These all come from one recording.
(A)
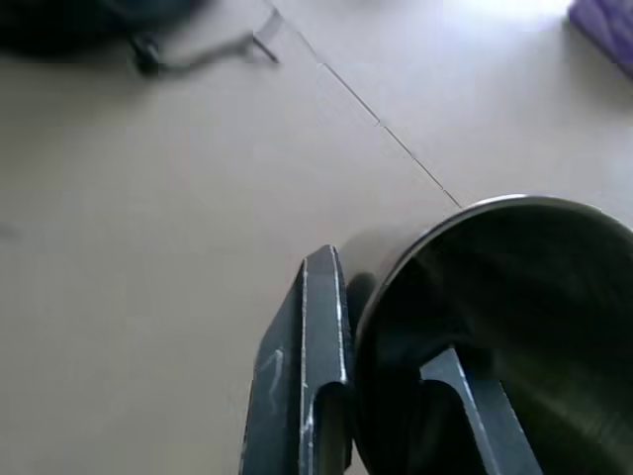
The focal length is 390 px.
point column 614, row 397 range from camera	8.9 cm
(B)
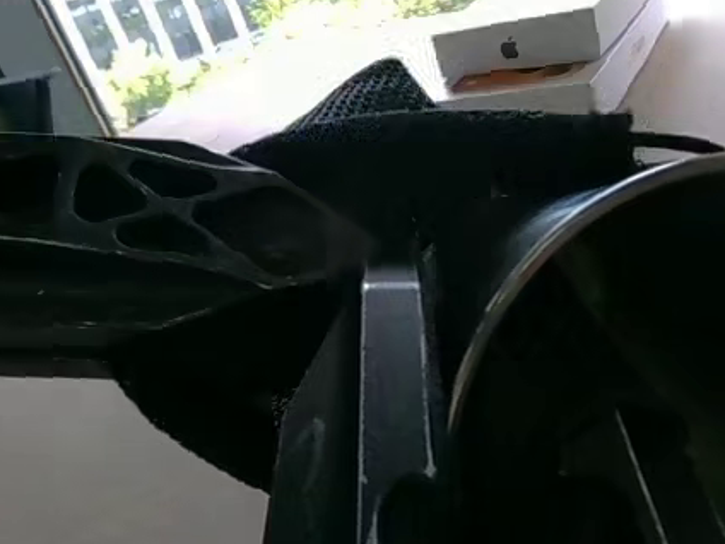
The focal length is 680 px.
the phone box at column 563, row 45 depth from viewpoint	38.0 cm
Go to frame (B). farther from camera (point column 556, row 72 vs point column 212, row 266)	point column 556, row 72
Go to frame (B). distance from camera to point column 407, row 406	6.2 cm
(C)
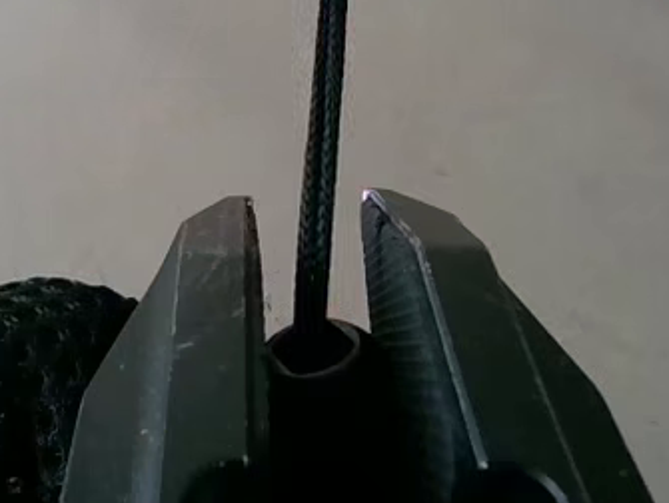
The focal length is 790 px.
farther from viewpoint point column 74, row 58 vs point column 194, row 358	point column 74, row 58
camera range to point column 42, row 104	17.6 cm
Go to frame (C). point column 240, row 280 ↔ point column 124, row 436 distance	1.9 cm
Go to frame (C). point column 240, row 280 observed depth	7.3 cm
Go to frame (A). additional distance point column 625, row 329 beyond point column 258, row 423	2.9 cm
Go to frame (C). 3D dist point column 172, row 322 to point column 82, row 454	1.3 cm
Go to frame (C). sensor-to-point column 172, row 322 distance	6.8 cm
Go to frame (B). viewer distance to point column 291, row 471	6.3 cm
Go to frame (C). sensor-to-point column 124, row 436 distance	6.0 cm
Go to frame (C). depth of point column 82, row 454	6.2 cm
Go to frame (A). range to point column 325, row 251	8.1 cm
